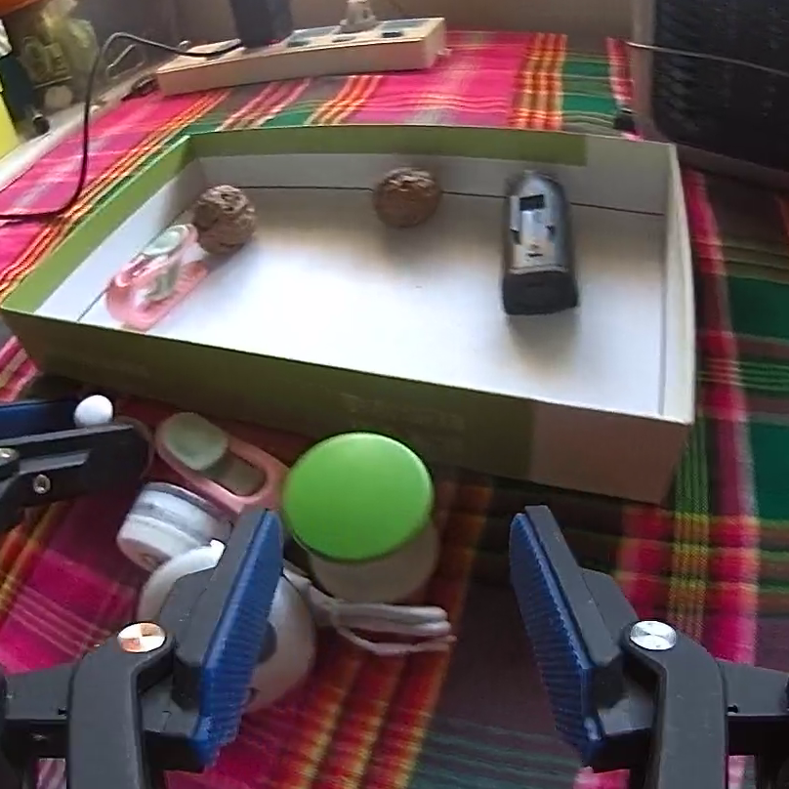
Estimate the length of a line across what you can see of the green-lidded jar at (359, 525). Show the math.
True size ≈ 4.0 cm
Edge pixels: (359, 433), (359, 601)
Size in the image = 601 - 433 = 168 px
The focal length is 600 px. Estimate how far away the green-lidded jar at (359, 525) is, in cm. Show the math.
Distance = focal length * true size / size in the image = 600 * 4.0 / 168 = 14.3 cm
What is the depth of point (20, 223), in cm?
34.1
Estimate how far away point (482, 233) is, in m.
0.240
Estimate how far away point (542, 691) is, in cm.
12.0
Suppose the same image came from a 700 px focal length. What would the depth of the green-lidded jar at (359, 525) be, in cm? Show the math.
Distance = focal length * true size / size in the image = 700 * 4.0 / 168 = 16.7 cm
